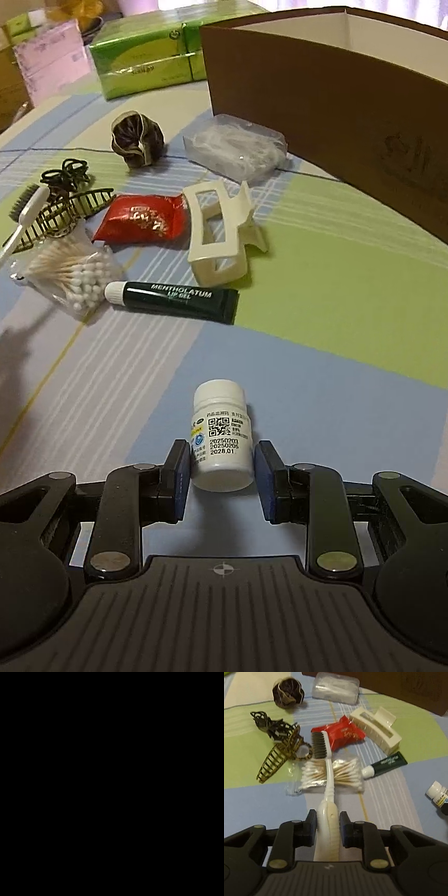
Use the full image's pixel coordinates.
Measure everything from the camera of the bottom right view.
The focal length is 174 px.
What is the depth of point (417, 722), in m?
0.30
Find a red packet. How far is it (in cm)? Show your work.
Location: (344, 732)
Edge pixels: (334, 722), (343, 746)
Size in pixels = √((343 - 334)² + (746 - 722)²) = 26 px
Actual size ≈ 3.8 cm
Depth = focal length × actual size / size in pixels = 174 × 3.8 / 26 = 25.4 cm
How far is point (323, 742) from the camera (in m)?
0.17
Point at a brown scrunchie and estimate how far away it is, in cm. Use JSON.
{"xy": [287, 692], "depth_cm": 25.7}
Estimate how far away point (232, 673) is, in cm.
33.7
